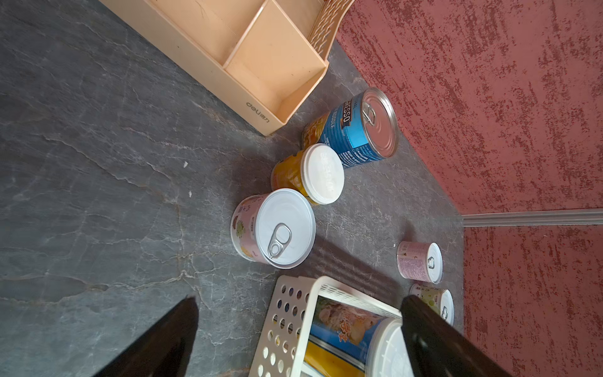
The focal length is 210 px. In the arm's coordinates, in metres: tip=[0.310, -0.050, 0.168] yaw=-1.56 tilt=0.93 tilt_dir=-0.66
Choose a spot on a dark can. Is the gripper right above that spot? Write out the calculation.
Dark can: at (359, 127)
Where the gripper would land: (198, 267)
Offset right in the picture ≈ 0.133 m
Offset up in the picture ≈ 0.144 m
Picture right, in the arm's axes = (cos(yaw), sin(yaw)) = (cos(-1.56), sin(-1.56)) = (0.011, -1.000)
Picture up, in the arm's axes = (-sin(yaw), cos(yaw)) = (1.000, 0.011)
Move = offset right · picture right + offset up · picture up = 0.133 · (0.011, -1.000) + 0.144 · (1.000, 0.011) = (0.145, -0.131) m
Goal = tip + move = (0.310, -0.050) + (0.145, -0.131) = (0.455, -0.181) m
Distance to move = √(0.145² + (-0.131)²) = 0.195 m
Lined up (within 0.02 m)? 0.195 ≥ 0.02, so no
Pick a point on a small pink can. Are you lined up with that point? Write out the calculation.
Small pink can: at (419, 257)
Where the gripper would land: (198, 267)
Offset right in the picture ≈ 0.405 m
Offset up in the picture ≈ -0.010 m (measured parallel to the ground, though from here the point appears above the landing spot)
Picture right, in the arm's axes = (cos(yaw), sin(yaw)) = (cos(-1.56), sin(-1.56)) = (0.011, -1.000)
Picture up, in the arm's axes = (-sin(yaw), cos(yaw)) = (1.000, 0.011)
Move = offset right · picture right + offset up · picture up = 0.405 · (0.011, -1.000) + (-0.010) · (1.000, 0.011) = (-0.006, -0.405) m
Goal = tip + move = (0.310, -0.050) + (-0.006, -0.405) = (0.304, -0.455) m
Distance to move = √((-0.006)² + (-0.405)²) = 0.405 m
Lined up (within 0.02 m)? 0.405 ≥ 0.02, so no
